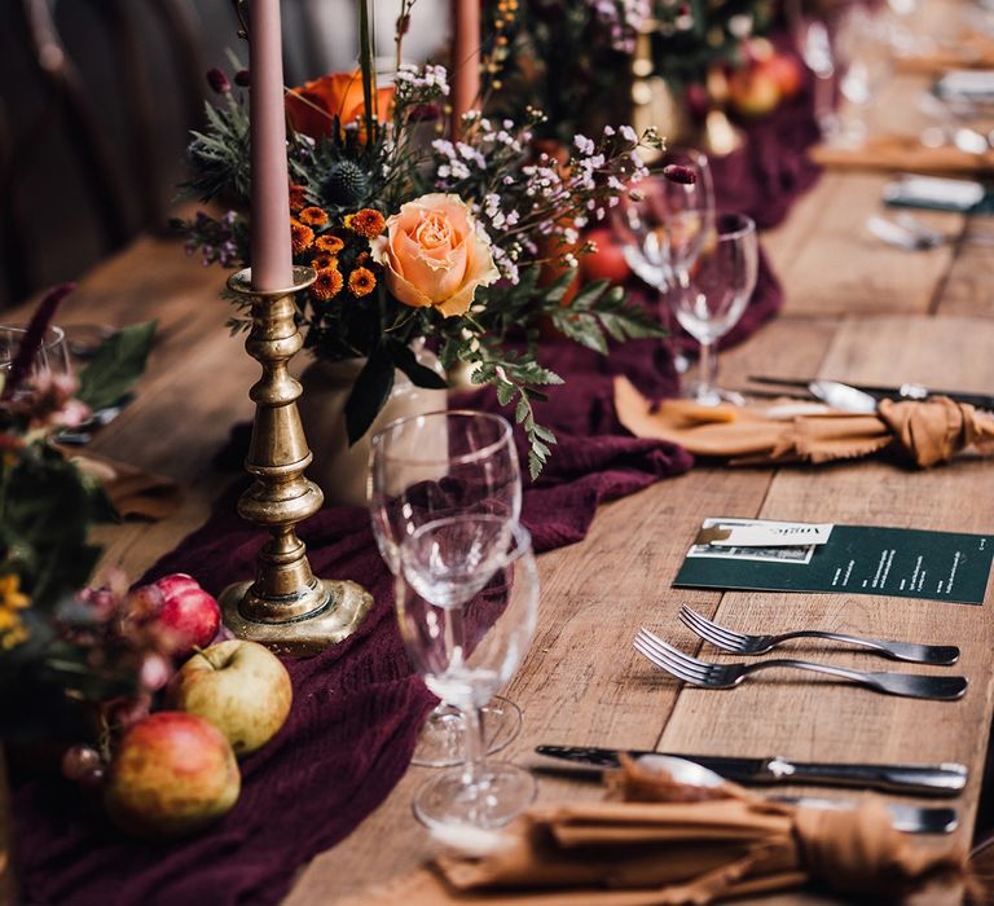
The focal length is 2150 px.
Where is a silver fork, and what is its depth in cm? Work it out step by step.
Pixel: (742, 671)
Opposite edges: (636, 650), (964, 691)
Apparent size = √((964 − 636)² + (691 − 650)²) = 331 px
Real size ≈ 18.9 cm
Depth = focal length × real size ÷ apparent size = 2150 × 18.9 ÷ 331 = 122.8 cm
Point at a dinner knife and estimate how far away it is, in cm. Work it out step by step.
Pixel: (795, 769)
Opposite edges: (535, 750), (966, 781)
Apparent size = √((966 − 535)² + (781 − 750)²) = 432 px
Real size ≈ 22.6 cm
Depth = focal length × real size ÷ apparent size = 2150 × 22.6 ÷ 432 = 112.5 cm
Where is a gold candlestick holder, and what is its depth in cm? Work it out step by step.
Pixel: (285, 496)
Opposite edges: (250, 271), (297, 651)
Apparent size = √((297 − 250)² + (651 − 271)²) = 383 px
Real size ≈ 22.8 cm
Depth = focal length × real size ÷ apparent size = 2150 × 22.8 ÷ 383 = 128.0 cm
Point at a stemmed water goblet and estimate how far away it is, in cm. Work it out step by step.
Pixel: (438, 491)
Opposite edges: (438, 413), (458, 760)
Apparent size = √((458 − 438)² + (760 − 413)²) = 348 px
Real size ≈ 18.8 cm
Depth = focal length × real size ÷ apparent size = 2150 × 18.8 ÷ 348 = 116.1 cm
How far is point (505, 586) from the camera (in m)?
1.111
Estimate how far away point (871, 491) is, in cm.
148.1
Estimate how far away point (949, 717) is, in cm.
118.3
